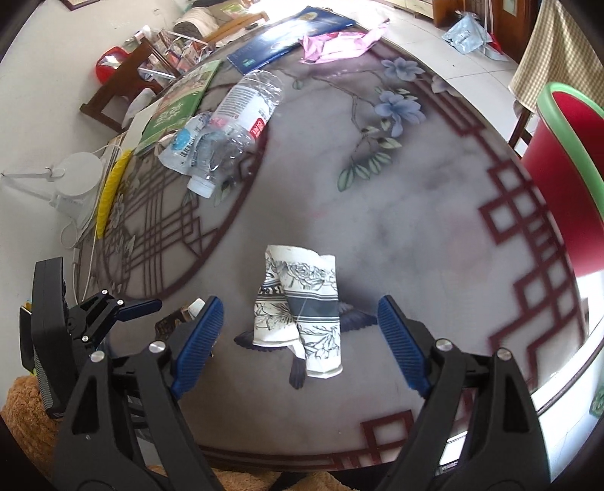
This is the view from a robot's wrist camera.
Can you tell if the point at (119, 224) is more than 0.2 metres away from the camera? Yes or no?
Yes
If I'm looking through this camera, how far away is the point at (128, 208)? Answer in m.
0.353
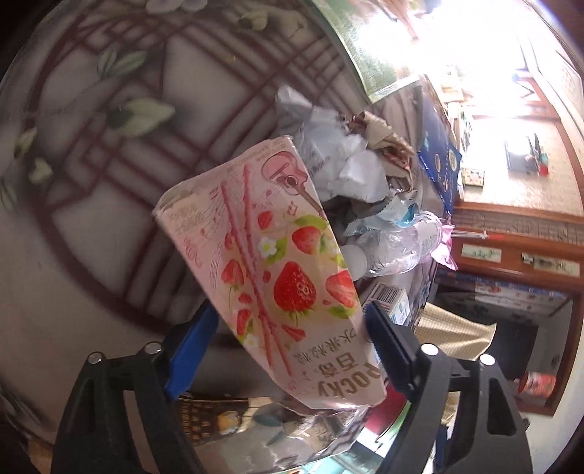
Can you tell if the point at (126, 338) is more than 0.24 metres away from the camera? Yes or no?
No
If I'm looking through this camera, how far away is the point at (457, 156)? Answer in m.
0.443
